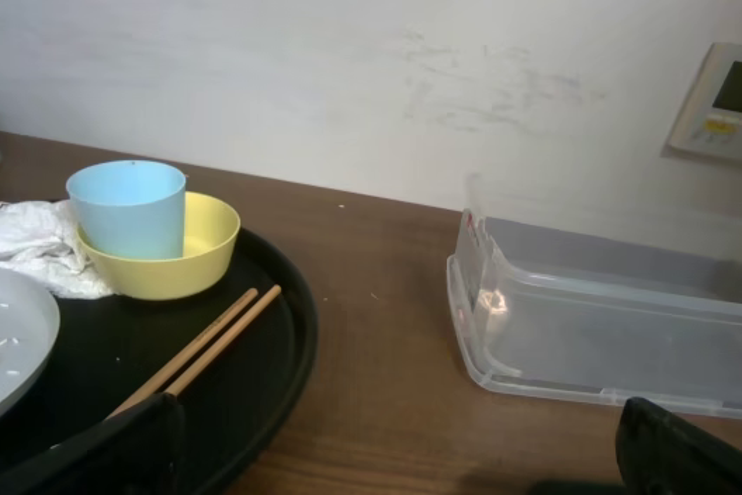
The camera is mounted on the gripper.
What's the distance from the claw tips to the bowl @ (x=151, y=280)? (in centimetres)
approximately 30.4 centimetres
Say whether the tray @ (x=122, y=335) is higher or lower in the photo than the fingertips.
higher
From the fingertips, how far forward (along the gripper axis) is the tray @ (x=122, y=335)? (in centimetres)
approximately 19.6 centimetres
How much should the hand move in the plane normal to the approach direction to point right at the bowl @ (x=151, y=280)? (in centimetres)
left: 18.5 centimetres; down: 8.8 centimetres
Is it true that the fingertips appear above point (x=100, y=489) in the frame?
yes
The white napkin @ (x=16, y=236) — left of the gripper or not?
yes
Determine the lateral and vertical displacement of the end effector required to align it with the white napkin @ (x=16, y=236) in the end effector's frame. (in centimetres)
left: 29.0 centimetres; down: 6.0 centimetres
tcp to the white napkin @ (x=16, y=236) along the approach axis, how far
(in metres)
approximately 0.241 metres
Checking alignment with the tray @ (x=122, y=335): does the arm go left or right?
left
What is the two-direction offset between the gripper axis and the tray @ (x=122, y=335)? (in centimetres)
left: 19.7 centimetres; down: 11.7 centimetres
